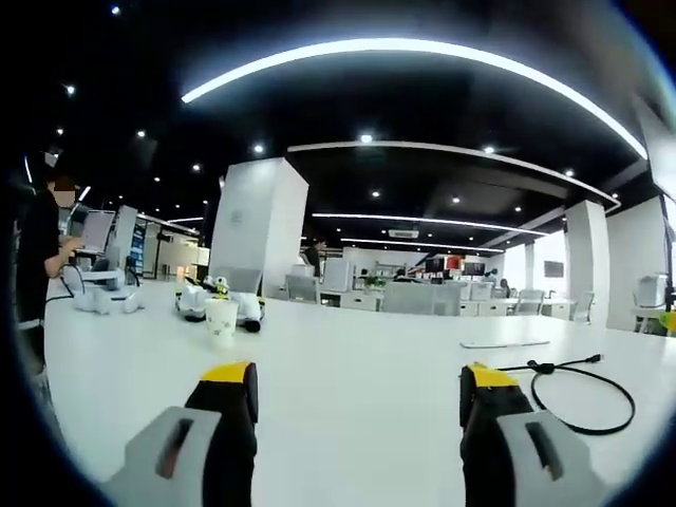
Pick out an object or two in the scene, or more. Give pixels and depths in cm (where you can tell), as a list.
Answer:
- long curved light strip (420, 47)
- white table (349, 380): 29.6 cm

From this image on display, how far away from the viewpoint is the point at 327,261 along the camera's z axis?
2.680 metres

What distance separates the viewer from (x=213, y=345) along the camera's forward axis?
0.335 meters

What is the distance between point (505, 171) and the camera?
9.632 feet

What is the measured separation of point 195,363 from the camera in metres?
0.242

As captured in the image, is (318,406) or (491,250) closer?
(318,406)

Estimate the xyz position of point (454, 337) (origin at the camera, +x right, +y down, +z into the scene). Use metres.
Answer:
(0.295, 0.230, 0.591)

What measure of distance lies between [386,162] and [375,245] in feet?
8.197

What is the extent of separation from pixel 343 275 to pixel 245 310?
83.11 inches

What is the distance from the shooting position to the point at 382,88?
76.33 inches

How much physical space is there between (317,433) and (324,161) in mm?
3885

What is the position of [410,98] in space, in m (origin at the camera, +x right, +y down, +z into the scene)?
(0.635, -1.876, 2.043)

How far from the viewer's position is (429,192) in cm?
422.1

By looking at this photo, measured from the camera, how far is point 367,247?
5626 millimetres

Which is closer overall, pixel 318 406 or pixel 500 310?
pixel 318 406

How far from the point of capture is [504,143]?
233.8 centimetres

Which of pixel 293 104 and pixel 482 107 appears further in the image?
pixel 293 104

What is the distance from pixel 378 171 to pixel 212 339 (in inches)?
152.48
